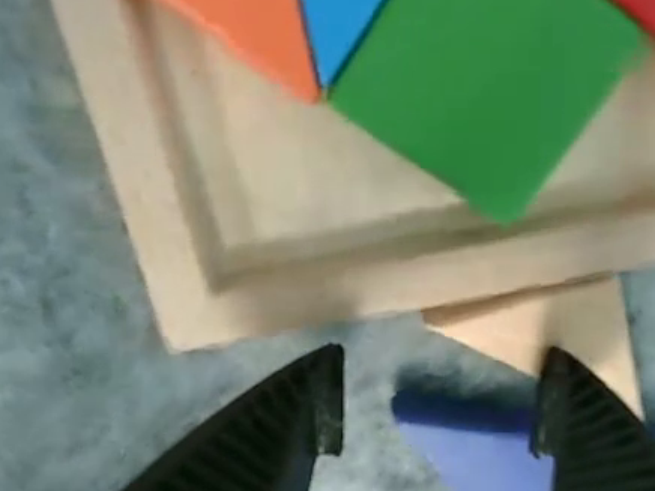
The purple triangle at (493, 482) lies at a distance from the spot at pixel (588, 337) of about four centimetres.
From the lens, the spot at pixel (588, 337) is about twelve centimetres away.
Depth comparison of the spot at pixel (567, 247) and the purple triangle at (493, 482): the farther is the purple triangle at (493, 482).
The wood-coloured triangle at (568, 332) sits eleven centimetres from the camera.
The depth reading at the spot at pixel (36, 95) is eleven centimetres.
